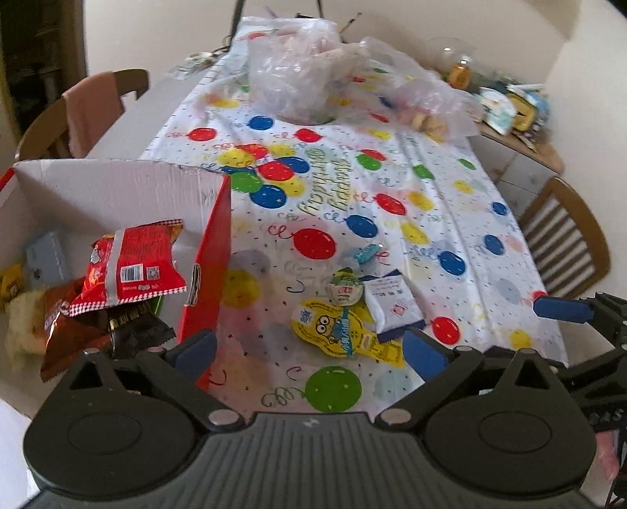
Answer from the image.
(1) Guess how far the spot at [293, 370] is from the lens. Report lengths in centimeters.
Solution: Close to 25.1 cm.
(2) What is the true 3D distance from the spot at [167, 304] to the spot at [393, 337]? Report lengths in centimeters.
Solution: I get 22.4 cm.
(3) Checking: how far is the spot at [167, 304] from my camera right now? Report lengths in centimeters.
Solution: 25.4 cm or so.
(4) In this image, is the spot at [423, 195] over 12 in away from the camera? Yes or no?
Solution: Yes.
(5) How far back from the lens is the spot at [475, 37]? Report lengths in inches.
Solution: It's roughly 27.3 in from the lens.
